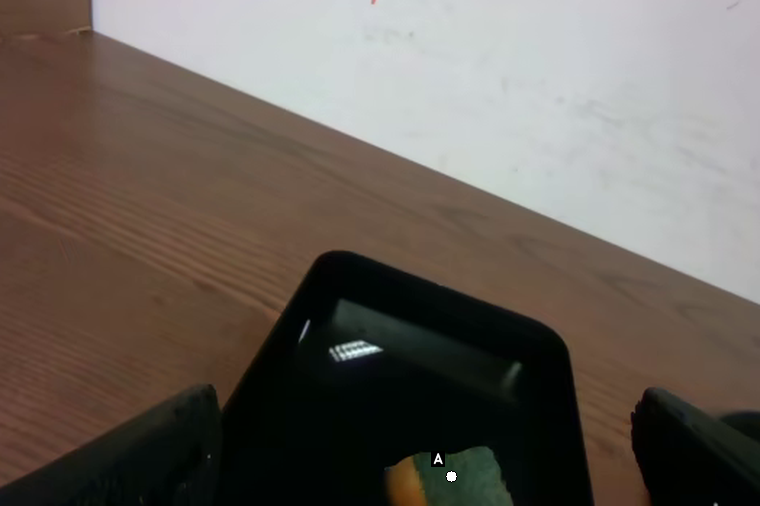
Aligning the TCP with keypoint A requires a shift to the right.
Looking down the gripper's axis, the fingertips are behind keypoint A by 0.09 m.
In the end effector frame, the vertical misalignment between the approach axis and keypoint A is 0.13 m down.
